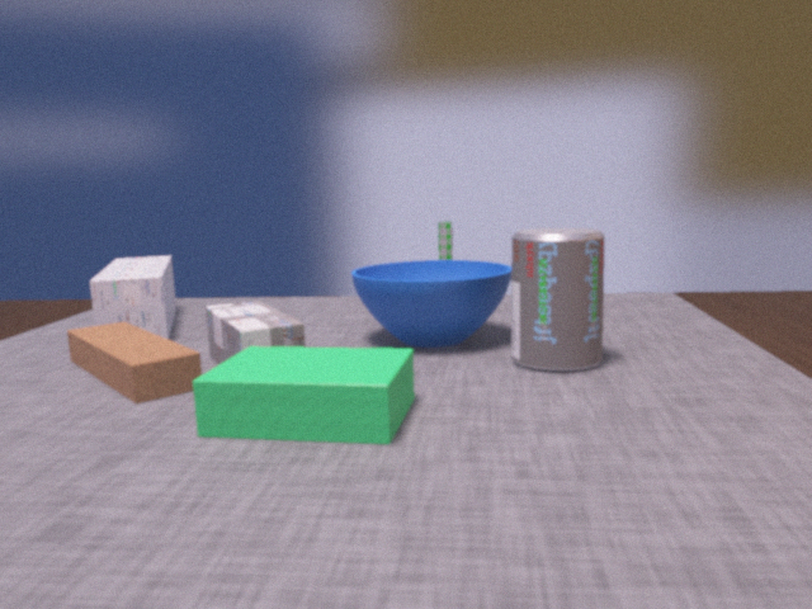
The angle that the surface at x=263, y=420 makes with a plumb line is 0 degrees.
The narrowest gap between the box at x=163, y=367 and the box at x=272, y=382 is 0.045m.
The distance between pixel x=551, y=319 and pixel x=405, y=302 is 0.129m.
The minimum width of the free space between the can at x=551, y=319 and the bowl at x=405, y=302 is 0.024m.
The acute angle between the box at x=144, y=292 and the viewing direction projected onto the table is 16 degrees.
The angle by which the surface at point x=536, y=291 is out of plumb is 0 degrees.
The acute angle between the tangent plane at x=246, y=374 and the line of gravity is 90 degrees.
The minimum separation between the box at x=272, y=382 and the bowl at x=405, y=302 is 0.109m.
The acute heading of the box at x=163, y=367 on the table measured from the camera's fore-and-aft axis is 40 degrees.
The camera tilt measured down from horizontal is 10 degrees.
